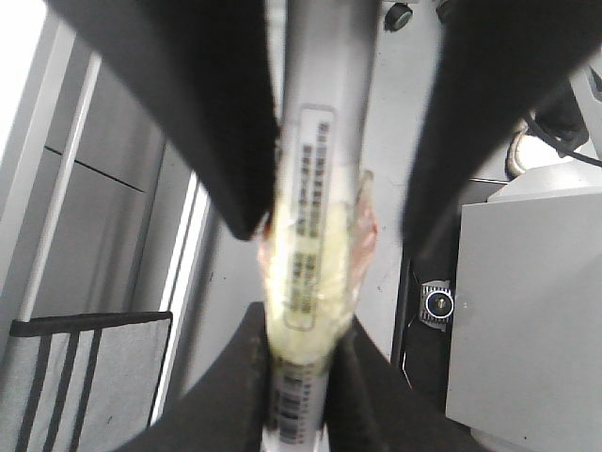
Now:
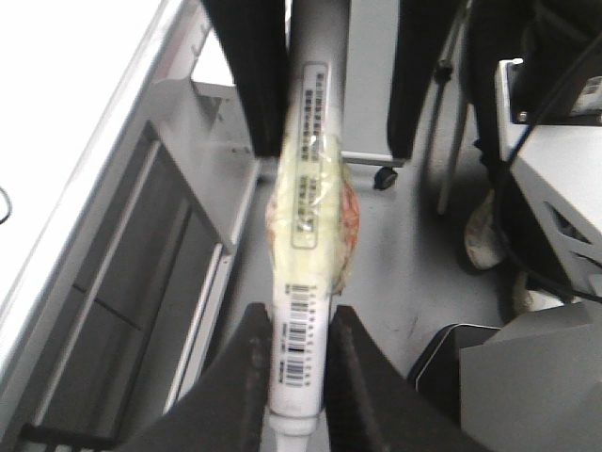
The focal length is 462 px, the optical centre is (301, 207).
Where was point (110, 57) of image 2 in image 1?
out of view
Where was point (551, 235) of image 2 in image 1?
[581, 99]
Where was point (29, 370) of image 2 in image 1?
[3, 270]
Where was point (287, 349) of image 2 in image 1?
moved
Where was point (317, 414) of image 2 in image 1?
moved
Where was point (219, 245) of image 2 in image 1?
hidden
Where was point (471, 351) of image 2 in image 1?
[474, 208]
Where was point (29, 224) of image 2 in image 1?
out of view
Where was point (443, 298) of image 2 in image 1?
hidden
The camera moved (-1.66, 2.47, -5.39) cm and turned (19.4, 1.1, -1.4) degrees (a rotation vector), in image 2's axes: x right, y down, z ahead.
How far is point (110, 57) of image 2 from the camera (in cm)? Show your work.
Match in image 1: out of view, so can't triangulate
Estimated depth ≈ 38.8 cm
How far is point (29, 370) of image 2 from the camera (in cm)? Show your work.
Match in image 1: (3, 270)
Lens distortion: small
Corrected for the turn = (3, 270) rotated by (-19.4, -1.1, 1.4) degrees = (-48, 437)
Disparity in x = -48 − 29 = -77 px
Pixels from centre = -48 − 301 = -349 px
Depth = (focal length × move right − pixels from centre × move ahead) ÷ disparity = (462 × (-1.66) − (-349) × (-5.39)) ÷ (-77) = (-766.92 − 1881.11) ÷ (-77) = -2648.03 ÷ (-77) = 34.4 cm
